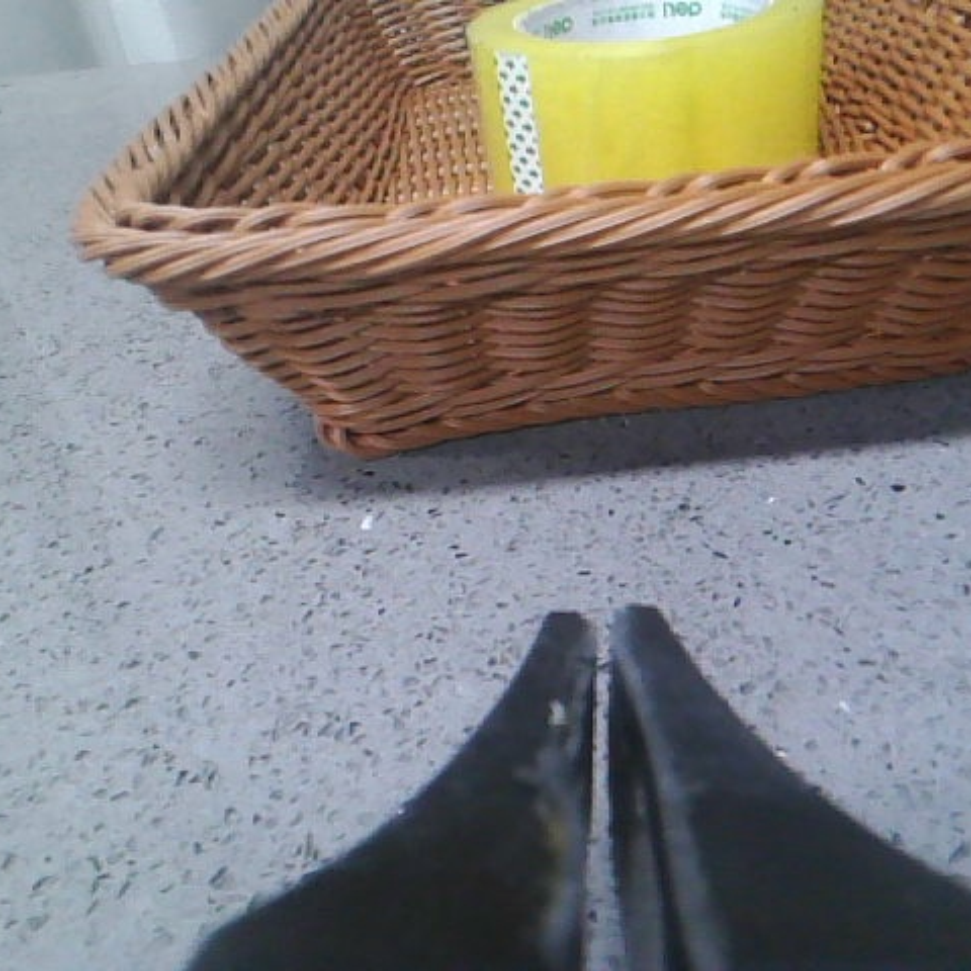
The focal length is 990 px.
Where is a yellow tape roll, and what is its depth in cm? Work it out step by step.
Location: (599, 90)
Edge pixels: (482, 97), (816, 97)
Apparent size = 816 - 482 = 334 px
Physical size ≈ 10.0 cm
Distance = focal length × physical size / apparent size = 990 × 10.0 / 334 = 29.6 cm
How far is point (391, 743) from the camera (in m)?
0.169
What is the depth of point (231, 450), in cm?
24.5
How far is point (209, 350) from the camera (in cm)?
28.8
